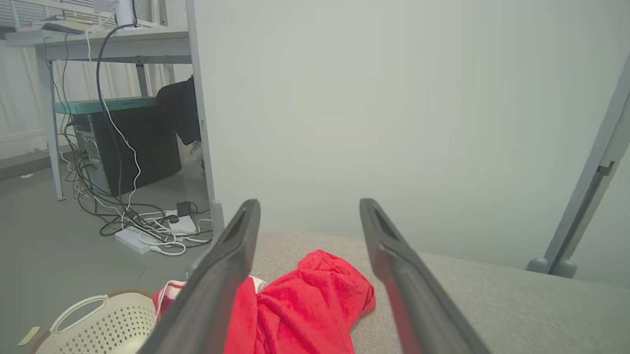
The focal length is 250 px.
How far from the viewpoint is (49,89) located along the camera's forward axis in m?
1.080

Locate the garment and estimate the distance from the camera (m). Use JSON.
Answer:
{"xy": [301, 311], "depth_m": 0.248}

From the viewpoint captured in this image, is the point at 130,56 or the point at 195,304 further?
the point at 130,56

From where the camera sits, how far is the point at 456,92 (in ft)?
1.863

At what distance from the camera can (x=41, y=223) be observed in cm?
115.5

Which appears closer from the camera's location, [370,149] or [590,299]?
[590,299]

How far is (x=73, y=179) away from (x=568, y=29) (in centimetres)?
202.2

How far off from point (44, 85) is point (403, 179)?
1.562 metres

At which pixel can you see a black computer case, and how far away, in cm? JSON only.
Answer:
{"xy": [151, 144], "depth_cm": 152.6}

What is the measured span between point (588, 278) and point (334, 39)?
0.892 m

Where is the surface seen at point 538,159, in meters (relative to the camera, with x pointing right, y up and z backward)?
(0.509, 0.040, -0.557)

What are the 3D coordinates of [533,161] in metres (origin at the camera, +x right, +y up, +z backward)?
(0.500, 0.035, -0.561)

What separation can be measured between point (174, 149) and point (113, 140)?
533 millimetres

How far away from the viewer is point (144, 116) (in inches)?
56.48

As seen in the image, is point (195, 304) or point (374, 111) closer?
point (195, 304)

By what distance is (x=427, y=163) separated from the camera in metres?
0.633

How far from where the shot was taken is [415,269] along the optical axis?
0.230 ft

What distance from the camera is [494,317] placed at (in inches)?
11.18

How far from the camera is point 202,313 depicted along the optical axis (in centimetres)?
5.9
